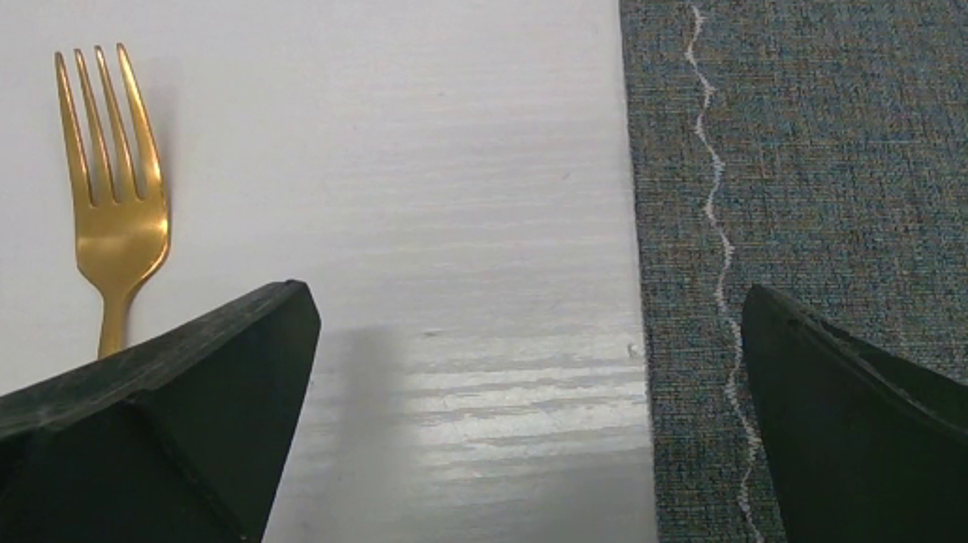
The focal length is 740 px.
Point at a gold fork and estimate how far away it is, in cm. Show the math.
Location: (123, 232)
Endpoints: (74, 204), (166, 194)
Span in the image = sqrt((166 - 74)^2 + (204 - 194)^2) = 93 px
True span: about 2.5 cm
Distance = focal length * true span / span in the image = 740 * 2.5 / 93 = 19.9 cm
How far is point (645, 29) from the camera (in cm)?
21.3
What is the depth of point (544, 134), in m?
0.204
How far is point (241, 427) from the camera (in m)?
0.119
